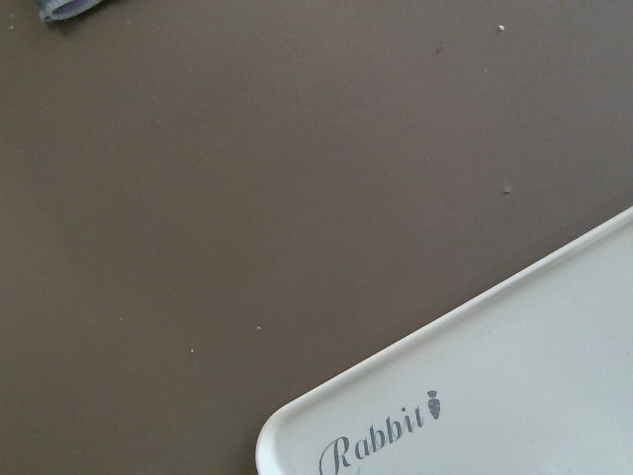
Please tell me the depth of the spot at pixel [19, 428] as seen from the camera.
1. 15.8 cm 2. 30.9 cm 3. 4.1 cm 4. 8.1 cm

2

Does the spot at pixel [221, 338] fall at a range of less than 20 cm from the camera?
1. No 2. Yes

1

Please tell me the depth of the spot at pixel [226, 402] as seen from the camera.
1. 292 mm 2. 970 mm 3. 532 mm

1

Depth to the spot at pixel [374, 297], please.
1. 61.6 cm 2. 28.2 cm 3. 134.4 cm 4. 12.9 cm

2

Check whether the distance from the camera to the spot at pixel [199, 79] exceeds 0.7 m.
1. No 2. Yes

1

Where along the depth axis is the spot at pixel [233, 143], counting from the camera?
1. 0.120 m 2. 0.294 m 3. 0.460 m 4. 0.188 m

2

